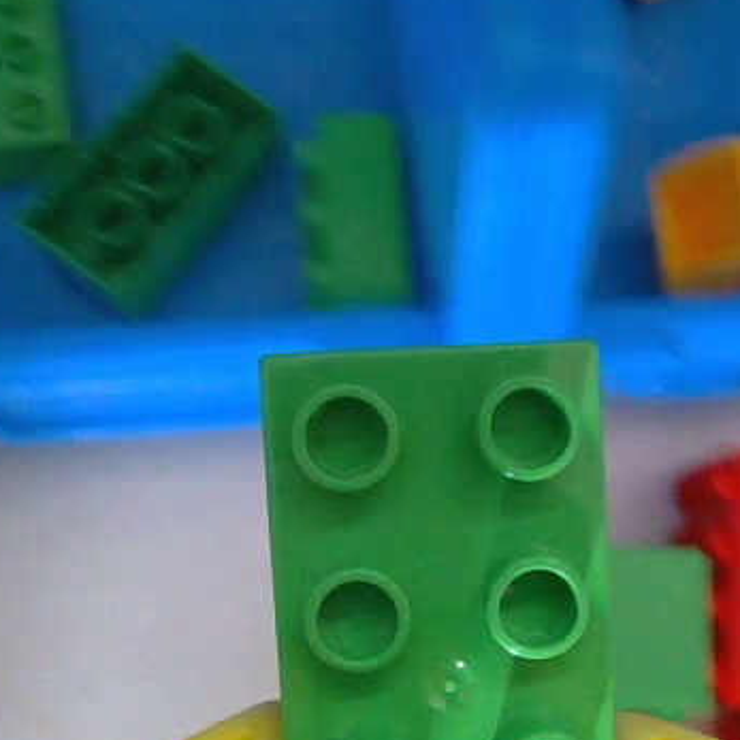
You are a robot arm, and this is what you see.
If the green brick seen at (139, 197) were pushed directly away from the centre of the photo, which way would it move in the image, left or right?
left
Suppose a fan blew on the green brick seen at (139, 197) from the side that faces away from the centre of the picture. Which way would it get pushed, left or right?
right
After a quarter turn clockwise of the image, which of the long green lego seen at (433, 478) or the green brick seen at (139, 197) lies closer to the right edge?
the green brick
